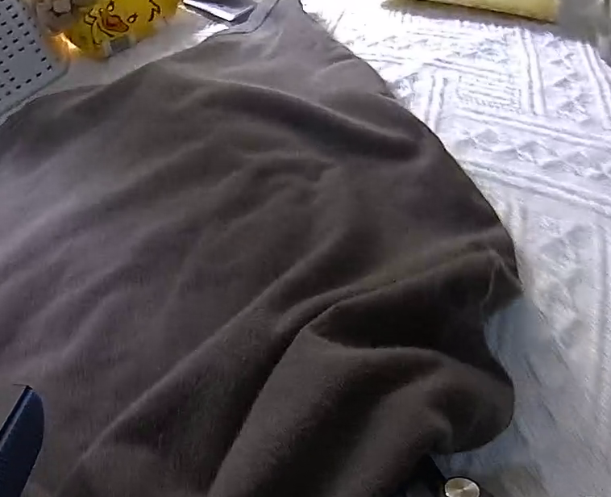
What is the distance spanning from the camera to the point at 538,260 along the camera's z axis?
13.8cm

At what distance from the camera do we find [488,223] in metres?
0.144

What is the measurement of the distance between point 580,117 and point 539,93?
0.022 metres

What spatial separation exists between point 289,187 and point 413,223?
4.4cm

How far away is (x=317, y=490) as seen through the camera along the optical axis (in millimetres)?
93

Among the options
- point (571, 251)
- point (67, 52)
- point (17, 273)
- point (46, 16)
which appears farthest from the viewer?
point (67, 52)

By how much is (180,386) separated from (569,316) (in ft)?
0.356

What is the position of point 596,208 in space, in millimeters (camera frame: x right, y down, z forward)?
(96, -13, 142)

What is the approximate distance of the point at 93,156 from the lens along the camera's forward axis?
22.0 cm

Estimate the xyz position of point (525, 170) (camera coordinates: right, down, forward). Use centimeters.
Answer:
(7.8, -2.6, 16.0)

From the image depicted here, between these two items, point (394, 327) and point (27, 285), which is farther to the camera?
point (27, 285)

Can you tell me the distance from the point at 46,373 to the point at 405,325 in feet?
0.388

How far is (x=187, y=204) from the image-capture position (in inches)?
6.94

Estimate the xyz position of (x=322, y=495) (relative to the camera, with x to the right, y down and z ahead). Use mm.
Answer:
(6, 49, 92)

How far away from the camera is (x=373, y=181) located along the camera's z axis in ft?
0.534

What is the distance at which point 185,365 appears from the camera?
12.9cm

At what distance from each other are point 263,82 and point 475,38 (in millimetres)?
108

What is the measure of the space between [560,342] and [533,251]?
3.1 cm

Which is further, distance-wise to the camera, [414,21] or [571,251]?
[414,21]

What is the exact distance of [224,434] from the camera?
116 mm

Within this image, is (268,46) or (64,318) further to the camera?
(268,46)

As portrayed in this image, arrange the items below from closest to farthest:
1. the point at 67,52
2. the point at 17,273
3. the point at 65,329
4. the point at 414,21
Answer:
the point at 65,329, the point at 17,273, the point at 414,21, the point at 67,52

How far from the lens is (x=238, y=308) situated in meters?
0.142
